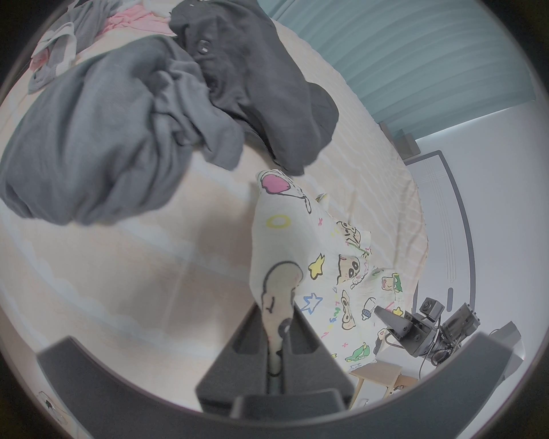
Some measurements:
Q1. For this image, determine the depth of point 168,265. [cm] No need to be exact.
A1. 10 centimetres

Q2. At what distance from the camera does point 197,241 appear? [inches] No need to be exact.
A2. 5 inches

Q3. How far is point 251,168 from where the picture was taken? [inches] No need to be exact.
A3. 6 inches

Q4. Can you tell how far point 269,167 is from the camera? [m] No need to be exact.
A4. 0.18 metres

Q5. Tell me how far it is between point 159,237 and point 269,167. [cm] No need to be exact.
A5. 14 centimetres

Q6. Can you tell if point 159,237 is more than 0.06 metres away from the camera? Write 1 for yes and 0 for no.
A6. 1

